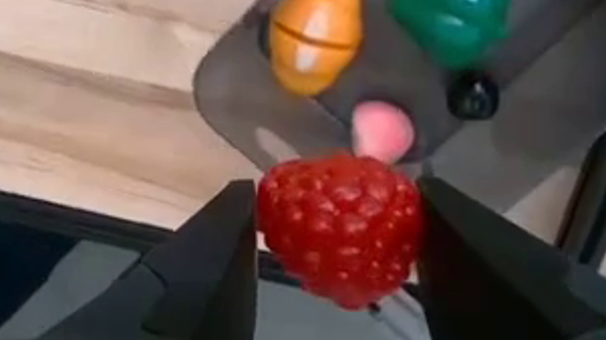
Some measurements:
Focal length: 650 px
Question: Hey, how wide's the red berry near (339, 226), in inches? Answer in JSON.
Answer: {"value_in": 1}

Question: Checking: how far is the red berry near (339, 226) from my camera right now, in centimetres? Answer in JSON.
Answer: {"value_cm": 10}

